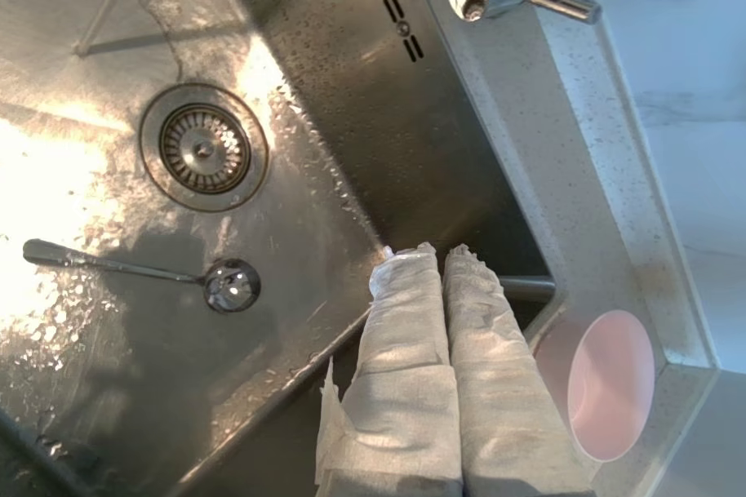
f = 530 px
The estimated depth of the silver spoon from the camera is 20 inches.
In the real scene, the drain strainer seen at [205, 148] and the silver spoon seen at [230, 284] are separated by 5 inches, point to point.
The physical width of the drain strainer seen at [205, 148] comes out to 5 inches.
